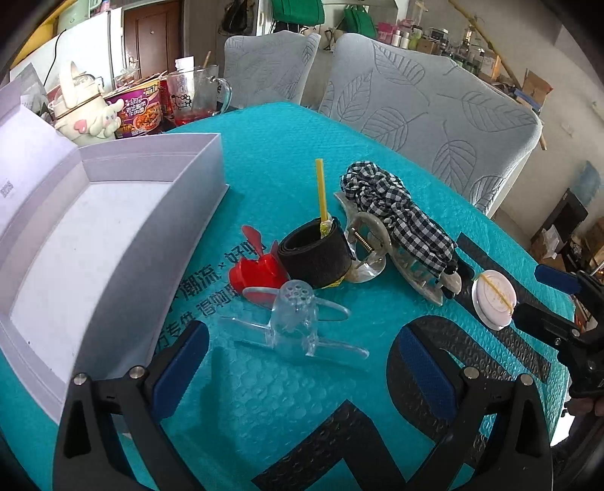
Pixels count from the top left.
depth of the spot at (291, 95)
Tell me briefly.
Close to 53.9 centimeters.
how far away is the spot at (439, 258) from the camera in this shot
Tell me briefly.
It's 11.5 centimeters away.
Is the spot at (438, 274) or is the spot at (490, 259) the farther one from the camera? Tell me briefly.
I'd go with the spot at (490, 259).
